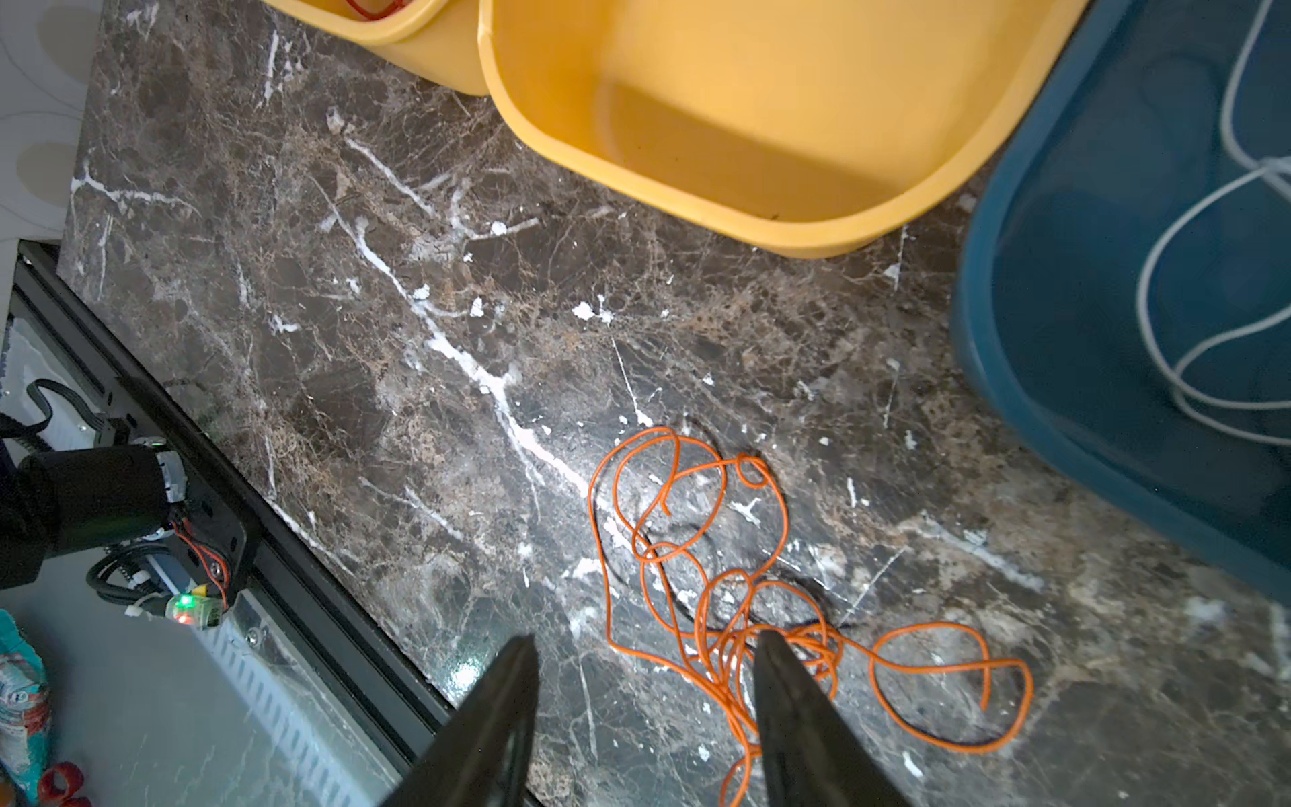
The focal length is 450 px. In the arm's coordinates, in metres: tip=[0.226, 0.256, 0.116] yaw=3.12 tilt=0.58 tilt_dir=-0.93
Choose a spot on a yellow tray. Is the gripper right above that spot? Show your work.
Yellow tray: at (795, 122)
Going straight down, the gripper lands at: (734, 522)
Gap right in the image: about 0.025 m
Gap up in the image: about 0.149 m
Image right, in the arm's axes = (cos(yaw), sin(yaw)) = (cos(3.12), sin(3.12)) = (-1.000, 0.022)
Image up, in the arm's axes = (-sin(yaw), cos(yaw)) = (-0.022, -1.000)
Move = gap right * image right + gap up * image up = 0.025 * (-1.000, 0.022) + 0.149 * (-0.022, -1.000) = (-0.028, -0.148) m
Target = tip + move = (0.226, 0.256) + (-0.028, -0.148) = (0.198, 0.108) m
Length of the move = sqrt((-0.028)^2 + (-0.148)^2) = 0.151 m
Lined up (within 0.02 m)? 0.151 >= 0.02, so no
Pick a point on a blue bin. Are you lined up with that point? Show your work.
Blue bin: at (1113, 158)
Going straight down, the gripper lands at: (734, 522)
Gap right in the image: about 0.118 m
Gap up in the image: about 0.119 m
Image right, in the arm's axes = (cos(yaw), sin(yaw)) = (cos(3.12), sin(3.12)) = (-1.000, 0.022)
Image up, in the arm's axes = (-sin(yaw), cos(yaw)) = (-0.022, -1.000)
Move = gap right * image right + gap up * image up = 0.118 * (-1.000, 0.022) + 0.119 * (-0.022, -1.000) = (-0.121, -0.116) m
Target = tip + move = (0.226, 0.256) + (-0.121, -0.116) = (0.105, 0.140) m
Length of the move = sqrt((-0.121)^2 + (-0.116)^2) = 0.168 m
Lined up (within 0.02 m)? 0.168 >= 0.02, so no
